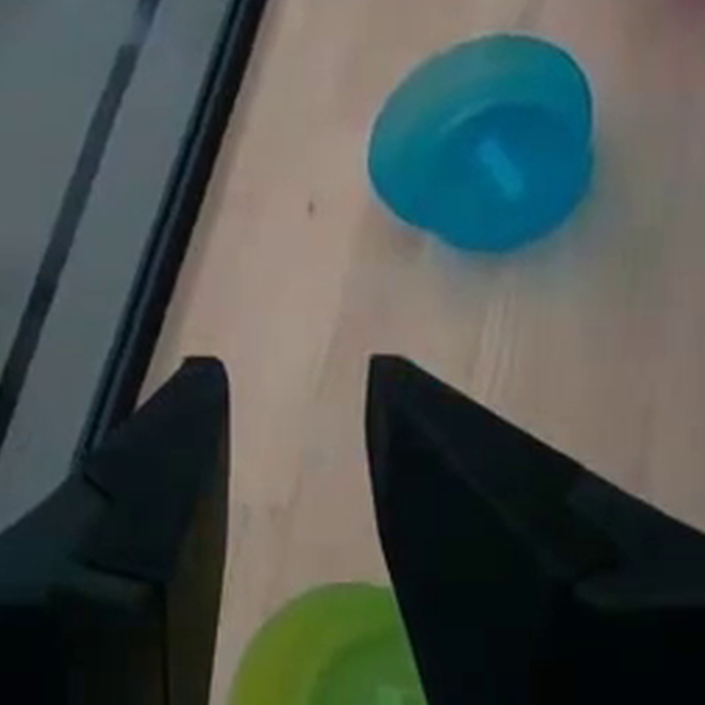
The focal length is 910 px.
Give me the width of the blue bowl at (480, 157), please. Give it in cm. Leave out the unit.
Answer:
11.2
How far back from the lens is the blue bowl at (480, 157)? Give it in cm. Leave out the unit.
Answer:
50.0
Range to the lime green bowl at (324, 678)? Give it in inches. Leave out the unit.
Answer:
16.4
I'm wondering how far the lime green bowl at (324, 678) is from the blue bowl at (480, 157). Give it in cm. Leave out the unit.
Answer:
28.0
